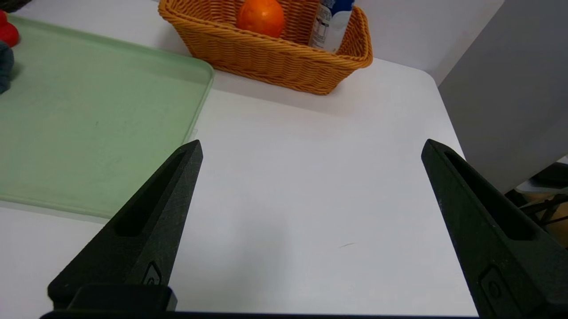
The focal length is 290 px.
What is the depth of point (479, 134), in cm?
75.5
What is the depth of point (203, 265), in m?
0.267
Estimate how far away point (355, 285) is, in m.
0.285
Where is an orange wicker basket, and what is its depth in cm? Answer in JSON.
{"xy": [277, 61], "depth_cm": 40.2}
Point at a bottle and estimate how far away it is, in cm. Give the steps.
Pixel: (332, 20)
Edge pixels: (315, 19), (346, 27)
Apparent span = √((346 - 315)² + (27 - 19)²) = 32 px
Physical span ≈ 4.6 cm
Depth = focal length · physical span / apparent span = 290 · 4.6 / 32 = 41.7 cm
